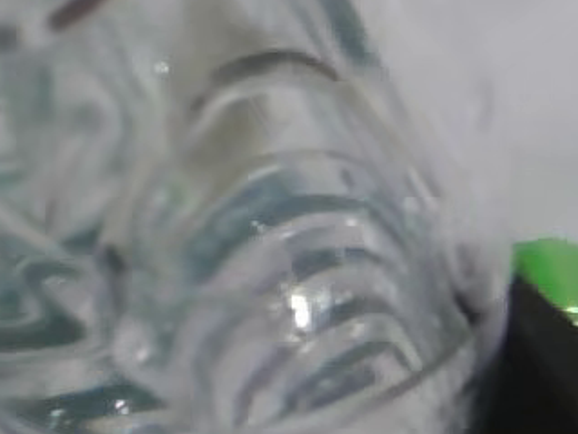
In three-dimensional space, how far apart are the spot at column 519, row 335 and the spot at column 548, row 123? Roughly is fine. 331mm
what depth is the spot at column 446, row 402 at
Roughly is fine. 118mm
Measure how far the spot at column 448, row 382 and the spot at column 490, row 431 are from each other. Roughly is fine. 14mm
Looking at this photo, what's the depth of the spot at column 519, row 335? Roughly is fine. 95mm
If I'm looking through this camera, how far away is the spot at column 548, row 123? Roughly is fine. 408mm
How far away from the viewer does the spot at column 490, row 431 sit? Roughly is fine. 103mm
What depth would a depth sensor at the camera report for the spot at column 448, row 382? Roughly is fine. 117mm
